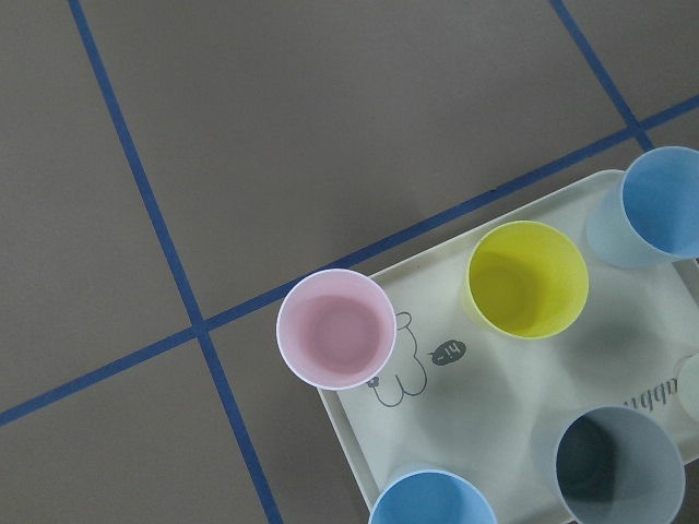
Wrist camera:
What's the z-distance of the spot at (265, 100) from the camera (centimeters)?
About 44.2 centimeters
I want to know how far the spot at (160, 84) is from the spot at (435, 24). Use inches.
About 9.8 inches
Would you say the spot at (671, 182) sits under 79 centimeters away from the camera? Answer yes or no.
Yes
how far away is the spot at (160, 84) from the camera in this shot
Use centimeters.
About 44.9 centimeters
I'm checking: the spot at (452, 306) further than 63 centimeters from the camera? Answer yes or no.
No
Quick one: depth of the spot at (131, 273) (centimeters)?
About 41.5 centimeters
